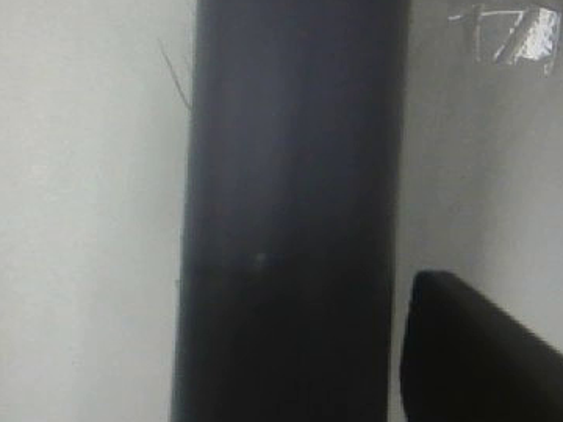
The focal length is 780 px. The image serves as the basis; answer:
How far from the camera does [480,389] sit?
0.10 meters

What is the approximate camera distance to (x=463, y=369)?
10.5 cm

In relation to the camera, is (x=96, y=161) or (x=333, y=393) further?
(x=96, y=161)

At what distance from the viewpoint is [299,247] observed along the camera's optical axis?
0.328ft

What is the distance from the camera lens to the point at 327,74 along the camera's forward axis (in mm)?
99

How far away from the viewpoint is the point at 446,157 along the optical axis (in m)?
0.21

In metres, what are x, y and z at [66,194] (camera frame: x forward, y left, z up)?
(0.210, 0.059, 0.004)

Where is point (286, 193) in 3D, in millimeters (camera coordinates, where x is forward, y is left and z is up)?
(99, -1, 2)

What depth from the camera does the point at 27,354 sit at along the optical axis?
0.22m

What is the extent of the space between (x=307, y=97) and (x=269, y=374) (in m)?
0.04

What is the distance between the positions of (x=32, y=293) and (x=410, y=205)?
0.11 meters

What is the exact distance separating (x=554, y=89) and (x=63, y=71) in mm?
126

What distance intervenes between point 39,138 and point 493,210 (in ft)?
0.40

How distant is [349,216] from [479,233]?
11.9cm

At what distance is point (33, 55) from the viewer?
7.91 inches

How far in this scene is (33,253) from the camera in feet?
0.70

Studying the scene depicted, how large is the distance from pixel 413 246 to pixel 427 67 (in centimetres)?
4.7

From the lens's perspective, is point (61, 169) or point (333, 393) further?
point (61, 169)

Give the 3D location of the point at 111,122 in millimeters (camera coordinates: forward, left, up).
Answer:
(205, 45, 23)

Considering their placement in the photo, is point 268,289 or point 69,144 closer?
point 268,289

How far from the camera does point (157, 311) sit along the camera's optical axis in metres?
0.22
